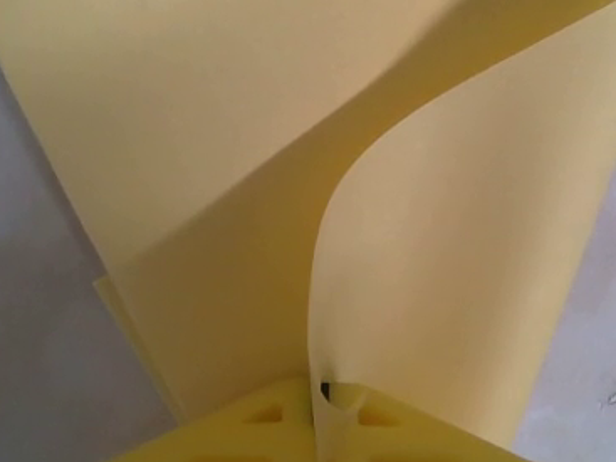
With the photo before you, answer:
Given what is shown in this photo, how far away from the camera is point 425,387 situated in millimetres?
99

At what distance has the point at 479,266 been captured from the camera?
9.8cm

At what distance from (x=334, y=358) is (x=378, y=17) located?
0.048 m

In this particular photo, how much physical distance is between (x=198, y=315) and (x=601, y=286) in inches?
2.62

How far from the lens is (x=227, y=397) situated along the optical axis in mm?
93

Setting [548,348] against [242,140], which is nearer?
[242,140]

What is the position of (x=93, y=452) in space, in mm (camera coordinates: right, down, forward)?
(-28, 29, 90)

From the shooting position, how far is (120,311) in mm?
87

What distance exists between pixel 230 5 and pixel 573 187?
0.058 m

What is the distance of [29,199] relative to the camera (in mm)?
80

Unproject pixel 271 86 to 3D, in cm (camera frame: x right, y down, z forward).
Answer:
(-0.5, -1.9, 8.5)

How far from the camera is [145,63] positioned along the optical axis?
0.080m

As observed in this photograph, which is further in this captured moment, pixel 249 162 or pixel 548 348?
pixel 548 348

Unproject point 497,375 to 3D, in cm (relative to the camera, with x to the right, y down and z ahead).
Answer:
(2.9, 2.2, 10.3)

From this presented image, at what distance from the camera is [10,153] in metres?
0.079

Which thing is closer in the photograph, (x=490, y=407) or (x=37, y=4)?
(x=37, y=4)

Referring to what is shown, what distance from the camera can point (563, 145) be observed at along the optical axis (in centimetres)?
9.8

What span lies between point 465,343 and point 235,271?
37 mm

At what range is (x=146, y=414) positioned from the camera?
0.298ft

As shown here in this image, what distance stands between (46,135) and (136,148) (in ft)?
0.035
